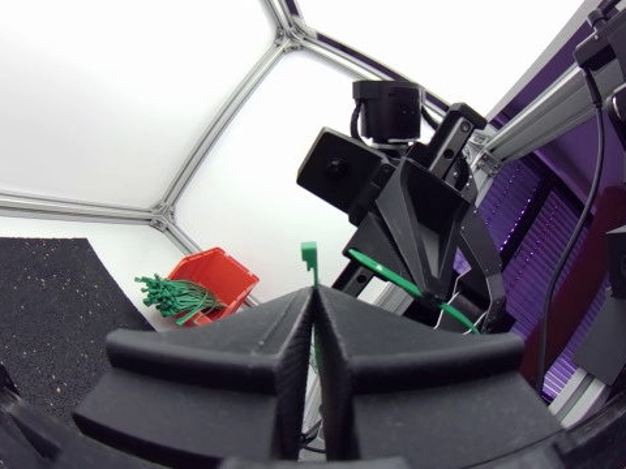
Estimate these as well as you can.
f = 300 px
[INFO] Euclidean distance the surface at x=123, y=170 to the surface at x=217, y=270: 0.378 m
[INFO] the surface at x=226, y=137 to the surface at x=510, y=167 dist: 2.535 m
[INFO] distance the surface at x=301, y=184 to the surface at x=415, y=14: 0.530 m
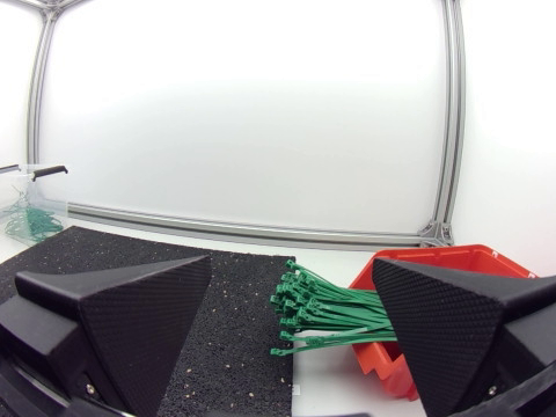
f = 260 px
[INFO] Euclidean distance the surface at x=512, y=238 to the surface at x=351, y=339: 0.380 m
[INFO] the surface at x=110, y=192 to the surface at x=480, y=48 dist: 1.049 m
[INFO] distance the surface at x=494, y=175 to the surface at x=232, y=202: 0.605 m
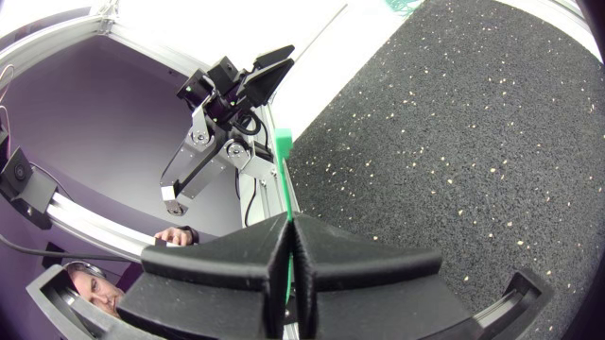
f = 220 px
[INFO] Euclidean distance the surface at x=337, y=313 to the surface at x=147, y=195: 1.647 m
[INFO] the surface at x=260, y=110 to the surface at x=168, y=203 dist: 0.466 m
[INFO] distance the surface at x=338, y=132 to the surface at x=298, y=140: 0.129 m
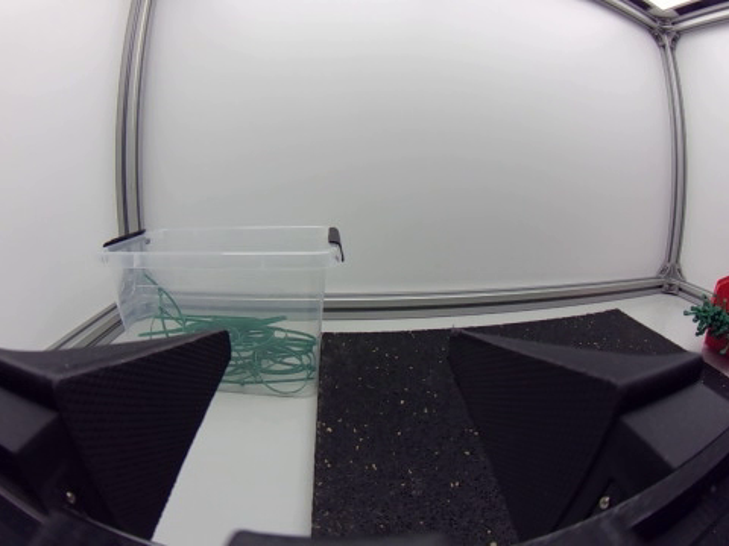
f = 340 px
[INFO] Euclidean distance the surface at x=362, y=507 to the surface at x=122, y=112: 0.682 m
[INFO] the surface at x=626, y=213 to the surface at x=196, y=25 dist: 1.062 m
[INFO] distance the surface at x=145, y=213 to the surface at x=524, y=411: 0.700 m
